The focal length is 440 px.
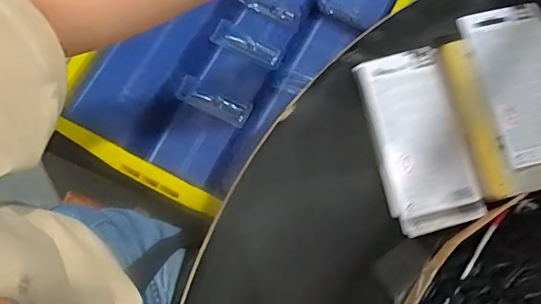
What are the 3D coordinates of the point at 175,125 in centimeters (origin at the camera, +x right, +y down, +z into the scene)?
(-14.5, -4.1, 69.1)

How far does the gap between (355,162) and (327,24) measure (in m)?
0.352

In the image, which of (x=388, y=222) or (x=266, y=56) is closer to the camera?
(x=388, y=222)

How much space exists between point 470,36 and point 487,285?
0.250m

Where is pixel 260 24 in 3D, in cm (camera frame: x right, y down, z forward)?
(-1.6, -21.1, 74.0)

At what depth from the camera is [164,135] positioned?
68.6 cm

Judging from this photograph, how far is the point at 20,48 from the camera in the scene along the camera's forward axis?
0.890ft

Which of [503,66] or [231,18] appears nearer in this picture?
[503,66]

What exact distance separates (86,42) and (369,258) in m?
0.316

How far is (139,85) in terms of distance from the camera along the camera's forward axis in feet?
2.210

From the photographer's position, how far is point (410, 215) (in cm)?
41.3

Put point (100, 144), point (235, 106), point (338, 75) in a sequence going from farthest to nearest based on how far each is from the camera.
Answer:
1. point (235, 106)
2. point (100, 144)
3. point (338, 75)

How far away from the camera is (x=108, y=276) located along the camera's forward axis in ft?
1.287

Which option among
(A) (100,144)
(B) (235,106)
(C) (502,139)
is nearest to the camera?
(C) (502,139)

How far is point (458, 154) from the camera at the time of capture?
0.421 m

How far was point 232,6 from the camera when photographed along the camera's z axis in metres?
0.727

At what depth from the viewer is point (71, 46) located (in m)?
0.346

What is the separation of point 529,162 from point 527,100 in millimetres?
63

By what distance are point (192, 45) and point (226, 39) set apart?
57 millimetres

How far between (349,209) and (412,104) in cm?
12.7

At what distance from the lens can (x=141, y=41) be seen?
671 mm

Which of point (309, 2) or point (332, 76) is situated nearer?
point (332, 76)

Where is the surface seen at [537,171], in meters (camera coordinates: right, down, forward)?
(0.256, 0.018, 0.396)
